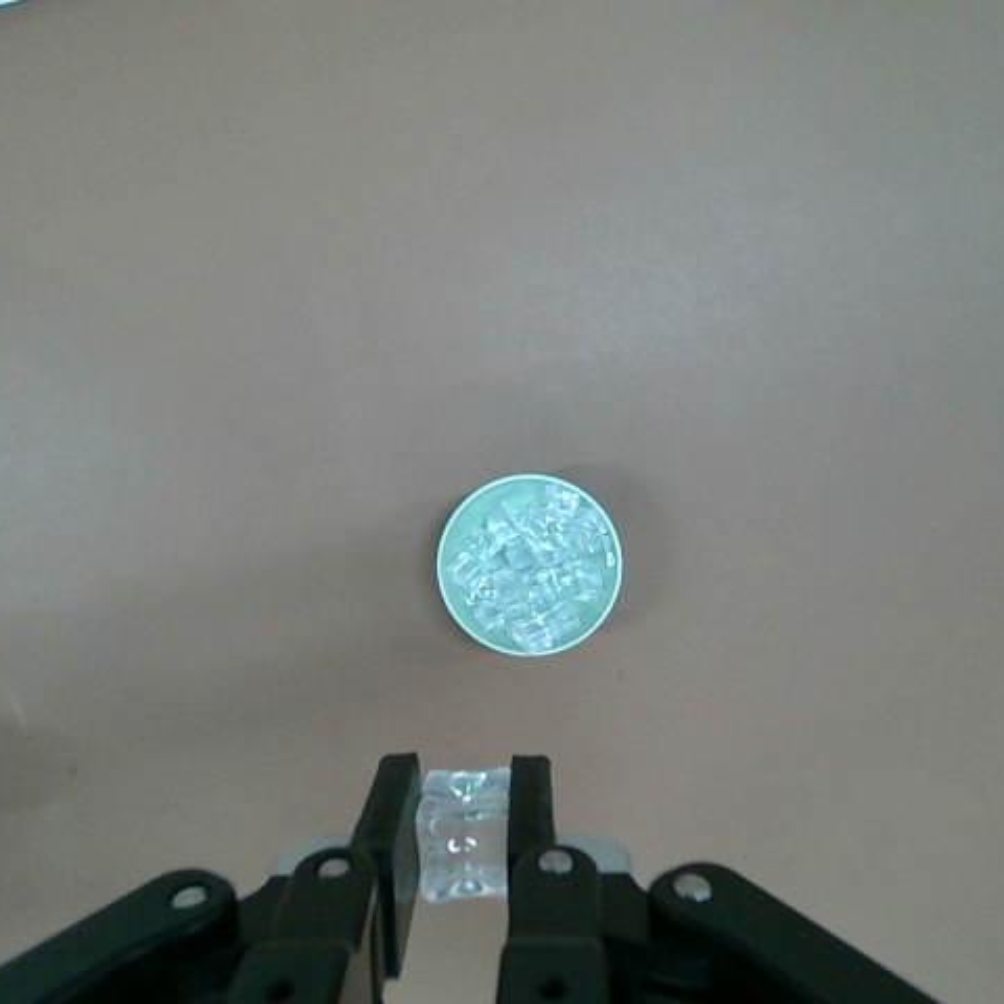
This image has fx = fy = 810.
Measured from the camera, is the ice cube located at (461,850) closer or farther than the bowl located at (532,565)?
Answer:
Closer
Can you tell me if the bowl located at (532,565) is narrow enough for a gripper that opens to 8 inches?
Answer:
Yes
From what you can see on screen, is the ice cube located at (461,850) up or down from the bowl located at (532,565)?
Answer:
Down
